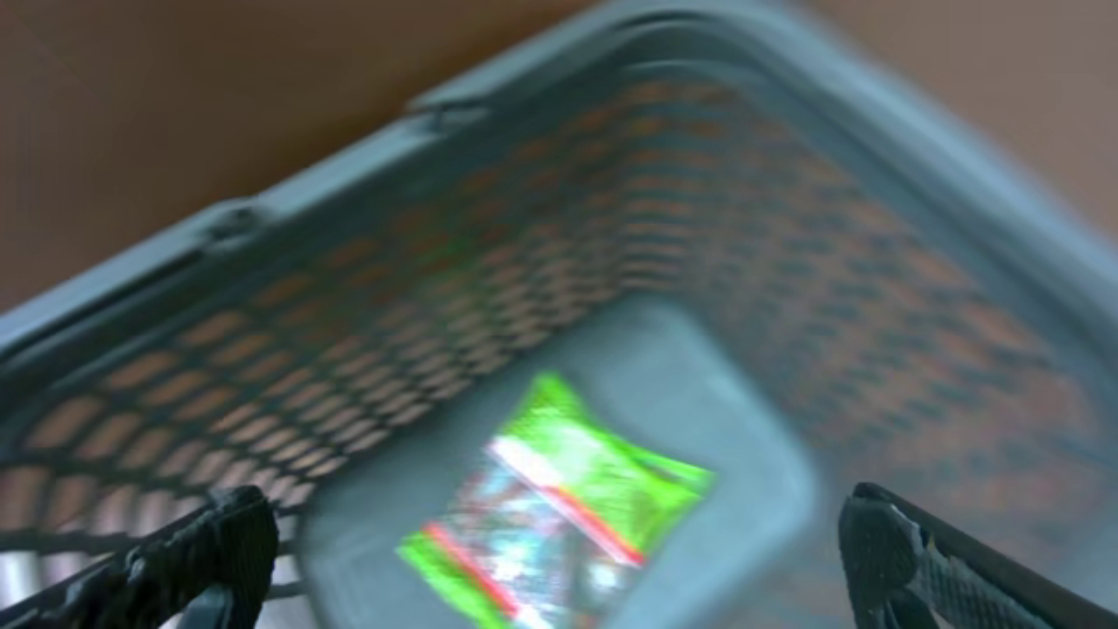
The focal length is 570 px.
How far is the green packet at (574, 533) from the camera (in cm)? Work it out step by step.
Real size ≈ 13.6 cm
Opposite edges: (481, 458), (631, 579)
Apparent size = sqrt((631 - 481)^2 + (579 - 458)^2) = 193 px
Distance = focal length * real size / apparent size = 570 * 13.6 / 193 = 40.2 cm
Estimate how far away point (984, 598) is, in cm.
6.4
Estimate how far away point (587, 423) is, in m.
0.44
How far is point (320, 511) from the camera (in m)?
0.42
